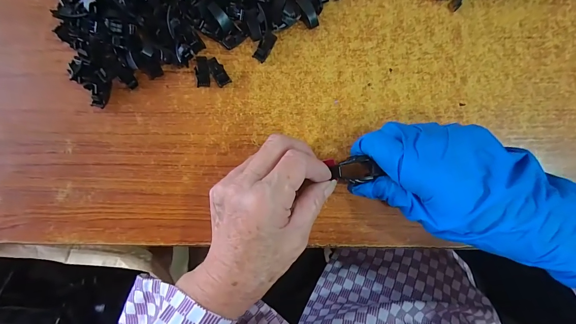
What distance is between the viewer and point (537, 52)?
265 millimetres

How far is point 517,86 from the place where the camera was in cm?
26.4

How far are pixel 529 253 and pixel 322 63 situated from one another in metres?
0.209

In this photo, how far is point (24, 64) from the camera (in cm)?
26.2

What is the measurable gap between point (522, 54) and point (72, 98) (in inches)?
16.15

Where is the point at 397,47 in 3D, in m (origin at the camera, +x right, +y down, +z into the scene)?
(0.101, -0.105, 0.268)

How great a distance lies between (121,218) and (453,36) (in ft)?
1.126

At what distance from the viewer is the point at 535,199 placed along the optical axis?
0.184 m

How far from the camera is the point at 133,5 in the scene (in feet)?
0.831

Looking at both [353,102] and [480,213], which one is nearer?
[480,213]

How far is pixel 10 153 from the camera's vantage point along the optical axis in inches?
10.17

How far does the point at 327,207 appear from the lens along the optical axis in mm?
259

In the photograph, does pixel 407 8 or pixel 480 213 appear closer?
pixel 480 213

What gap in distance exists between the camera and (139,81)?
266 mm

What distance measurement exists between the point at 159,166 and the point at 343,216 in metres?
0.170

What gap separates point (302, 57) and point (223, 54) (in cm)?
7.3

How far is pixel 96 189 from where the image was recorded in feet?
0.860

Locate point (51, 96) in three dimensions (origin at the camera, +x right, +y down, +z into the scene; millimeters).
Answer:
(-212, -58, 261)

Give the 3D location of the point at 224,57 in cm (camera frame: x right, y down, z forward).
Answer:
(-5.8, -9.6, 26.8)

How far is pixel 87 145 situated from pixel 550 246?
358 mm

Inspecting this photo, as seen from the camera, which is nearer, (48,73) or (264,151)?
(264,151)
